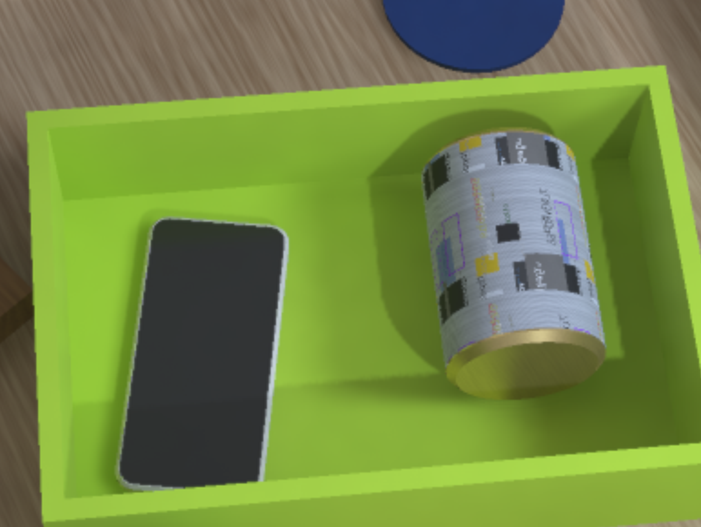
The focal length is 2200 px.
What distance separates the phone at (202, 355) from the camera (inches)? Format: JSON

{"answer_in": 40.8}

What distance separates the spot at (235, 188) from the camera (inches)? Format: JSON

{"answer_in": 42.7}

What distance separates the spot at (632, 442) from the camera (inches)? Format: JSON

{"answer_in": 40.6}

What distance separates the spot at (91, 300) from the camera (inches)? Format: JSON

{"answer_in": 41.6}

What distance separates the spot at (425, 371) from the camera (inches)? Format: JSON

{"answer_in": 41.1}

